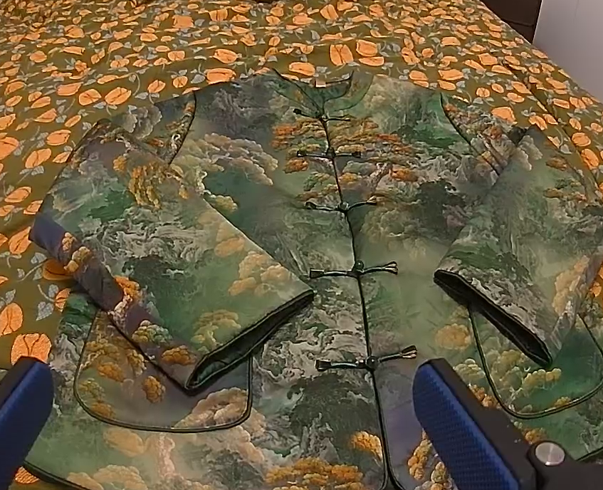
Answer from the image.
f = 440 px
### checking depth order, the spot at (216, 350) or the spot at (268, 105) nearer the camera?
From the camera's viewpoint, the closer of the spot at (216, 350) and the spot at (268, 105) is the spot at (216, 350).

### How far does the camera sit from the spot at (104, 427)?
From where the picture was taken, the spot at (104, 427) is about 271 mm away.

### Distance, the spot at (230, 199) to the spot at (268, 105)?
A string stretched from the spot at (230, 199) to the spot at (268, 105) would measure 191 mm.

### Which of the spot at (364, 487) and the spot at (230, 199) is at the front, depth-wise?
Weighing the spot at (364, 487) against the spot at (230, 199) for camera distance, the nearer is the spot at (364, 487).

